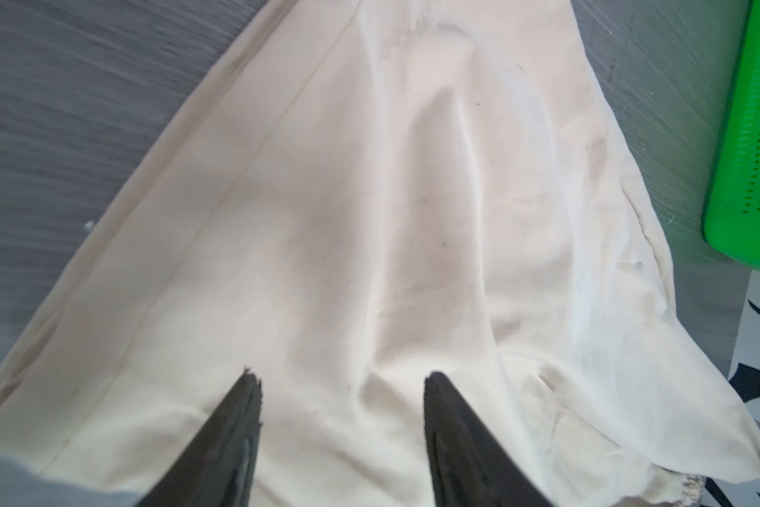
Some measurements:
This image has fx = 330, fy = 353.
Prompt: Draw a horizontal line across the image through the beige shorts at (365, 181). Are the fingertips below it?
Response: Yes.

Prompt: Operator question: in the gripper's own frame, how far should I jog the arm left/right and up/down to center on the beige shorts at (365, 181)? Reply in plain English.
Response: To center the beige shorts at (365, 181) on the tool axis, the gripper moves 0.6 in right and 1.2 in up.

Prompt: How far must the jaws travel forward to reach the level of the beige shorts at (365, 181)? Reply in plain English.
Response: In the gripper's forward direction, the gap from the tips to the beige shorts at (365, 181) measures 3.0 in.

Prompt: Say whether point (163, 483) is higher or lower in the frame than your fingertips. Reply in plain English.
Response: In the frame, point (163, 483) appears lower than the fingertips.

